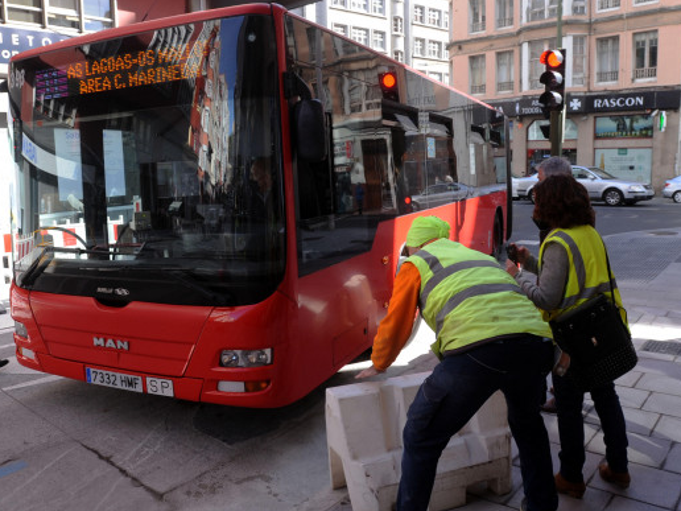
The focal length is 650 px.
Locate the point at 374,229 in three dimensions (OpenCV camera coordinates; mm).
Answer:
(299, -230, 5637)

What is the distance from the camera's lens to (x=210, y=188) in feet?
13.8

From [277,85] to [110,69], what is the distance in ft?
4.12

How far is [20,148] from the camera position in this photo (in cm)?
511

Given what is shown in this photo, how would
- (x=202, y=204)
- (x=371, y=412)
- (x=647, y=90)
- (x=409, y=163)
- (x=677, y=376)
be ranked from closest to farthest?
(x=371, y=412), (x=202, y=204), (x=677, y=376), (x=409, y=163), (x=647, y=90)

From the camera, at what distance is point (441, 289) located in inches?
115

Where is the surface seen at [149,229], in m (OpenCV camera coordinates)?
(-1.27, -0.18, 4.46)

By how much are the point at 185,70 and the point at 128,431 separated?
260 centimetres

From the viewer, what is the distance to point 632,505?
3256 mm

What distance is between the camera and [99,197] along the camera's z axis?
15.5ft

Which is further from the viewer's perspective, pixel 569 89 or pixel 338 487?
pixel 569 89

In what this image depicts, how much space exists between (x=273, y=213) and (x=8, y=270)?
23.6 feet

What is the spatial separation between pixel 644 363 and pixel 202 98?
14.0ft

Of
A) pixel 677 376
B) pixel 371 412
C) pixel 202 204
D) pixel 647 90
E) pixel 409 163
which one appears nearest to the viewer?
pixel 371 412

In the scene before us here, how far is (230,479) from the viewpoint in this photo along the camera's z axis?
13.4 ft

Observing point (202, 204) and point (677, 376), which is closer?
point (202, 204)

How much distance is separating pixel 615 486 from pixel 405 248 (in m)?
1.75

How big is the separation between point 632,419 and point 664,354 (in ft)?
5.89

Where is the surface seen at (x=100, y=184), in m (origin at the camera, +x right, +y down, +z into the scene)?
(-1.68, -0.50, 4.74)

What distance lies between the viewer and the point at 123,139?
4580 millimetres

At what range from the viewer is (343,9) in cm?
5153

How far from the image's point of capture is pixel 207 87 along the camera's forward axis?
418 centimetres
